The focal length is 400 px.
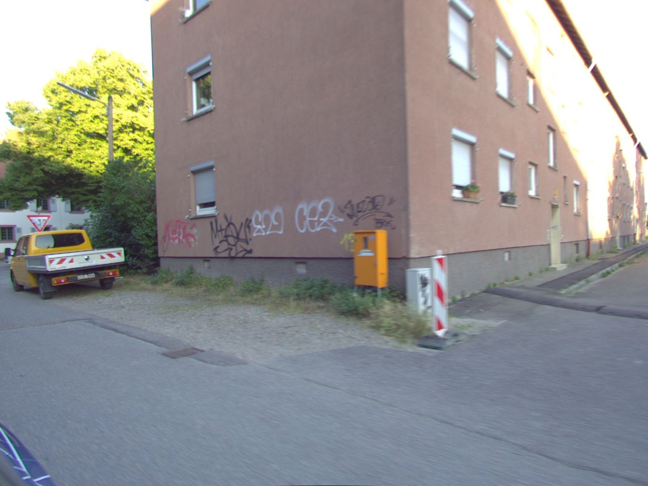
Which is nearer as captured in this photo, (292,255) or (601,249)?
(292,255)

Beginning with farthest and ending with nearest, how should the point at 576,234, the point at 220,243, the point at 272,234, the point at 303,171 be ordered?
the point at 576,234, the point at 220,243, the point at 272,234, the point at 303,171

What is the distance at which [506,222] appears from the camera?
414 inches

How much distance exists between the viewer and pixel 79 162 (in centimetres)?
3192

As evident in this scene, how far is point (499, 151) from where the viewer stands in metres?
10.3

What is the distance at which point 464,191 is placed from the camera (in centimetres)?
887

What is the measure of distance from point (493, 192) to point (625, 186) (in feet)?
96.2

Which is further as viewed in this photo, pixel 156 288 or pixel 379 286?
pixel 156 288

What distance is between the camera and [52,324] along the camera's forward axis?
26.4 ft

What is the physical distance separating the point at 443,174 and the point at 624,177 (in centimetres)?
3146

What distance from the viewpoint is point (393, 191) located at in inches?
282

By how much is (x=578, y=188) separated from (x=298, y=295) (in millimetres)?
15580

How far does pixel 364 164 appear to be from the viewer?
7500 mm

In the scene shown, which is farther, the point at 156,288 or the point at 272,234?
the point at 156,288

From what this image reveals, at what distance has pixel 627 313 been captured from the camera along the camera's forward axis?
681cm

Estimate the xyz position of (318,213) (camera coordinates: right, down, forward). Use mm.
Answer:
(-122, -587, 8344)

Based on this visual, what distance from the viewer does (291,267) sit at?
901 centimetres

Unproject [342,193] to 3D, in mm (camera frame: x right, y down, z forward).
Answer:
(352, -944, 7906)

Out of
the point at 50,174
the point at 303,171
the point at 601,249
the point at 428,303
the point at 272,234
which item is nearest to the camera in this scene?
the point at 428,303

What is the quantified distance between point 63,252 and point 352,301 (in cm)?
1078

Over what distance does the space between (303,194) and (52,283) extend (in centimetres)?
775

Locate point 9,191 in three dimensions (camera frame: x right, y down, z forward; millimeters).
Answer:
(-24727, -3957, 32124)

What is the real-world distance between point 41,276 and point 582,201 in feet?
68.8
